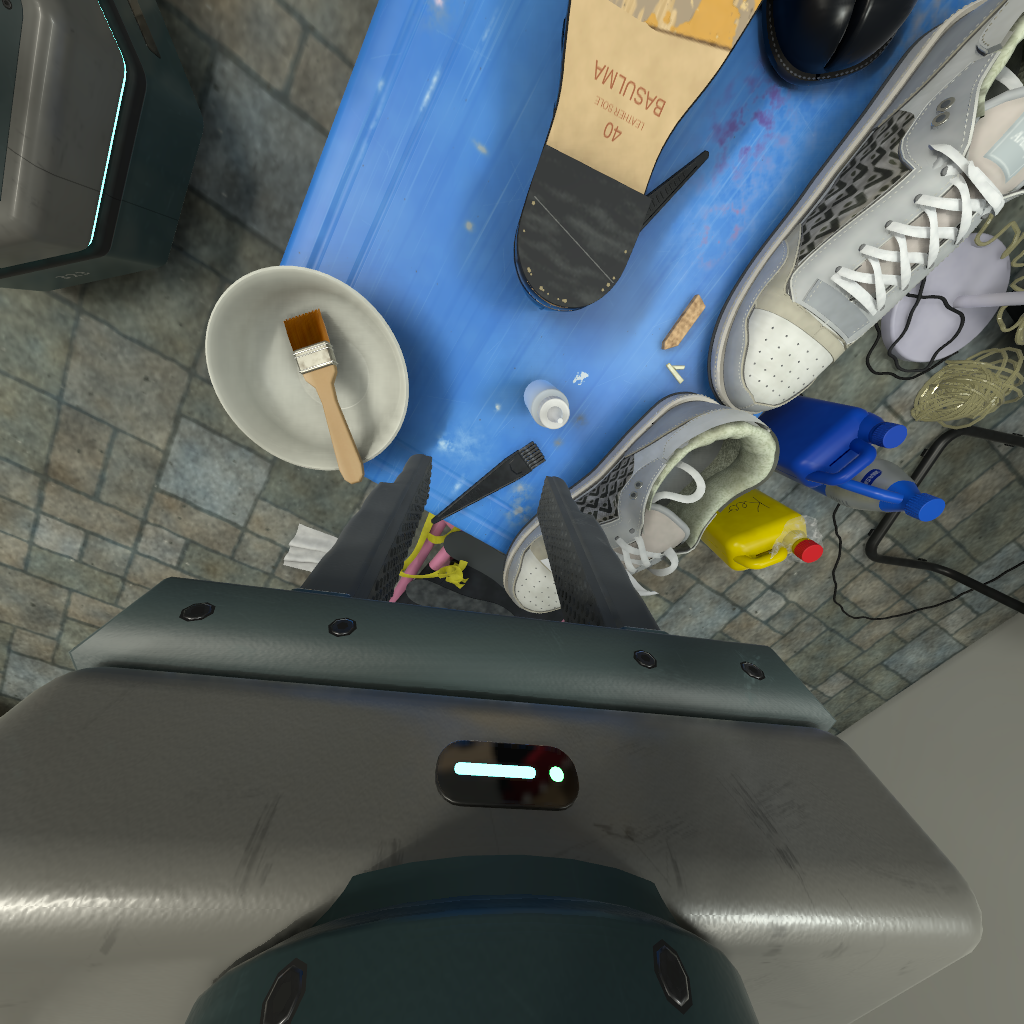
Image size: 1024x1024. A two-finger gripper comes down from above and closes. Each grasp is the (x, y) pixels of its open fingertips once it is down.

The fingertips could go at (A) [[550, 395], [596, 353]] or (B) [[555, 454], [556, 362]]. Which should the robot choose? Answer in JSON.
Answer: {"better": "B", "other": "finger_hits_object"}

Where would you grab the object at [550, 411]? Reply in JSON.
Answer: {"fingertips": [[529, 429], [573, 389]]}

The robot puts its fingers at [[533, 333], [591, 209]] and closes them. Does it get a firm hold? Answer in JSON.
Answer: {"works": false, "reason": "finger_hits_object"}

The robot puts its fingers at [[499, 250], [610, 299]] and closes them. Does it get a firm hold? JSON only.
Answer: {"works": true}

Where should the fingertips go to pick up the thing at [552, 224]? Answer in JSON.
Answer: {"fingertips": [[503, 262], [616, 287]]}

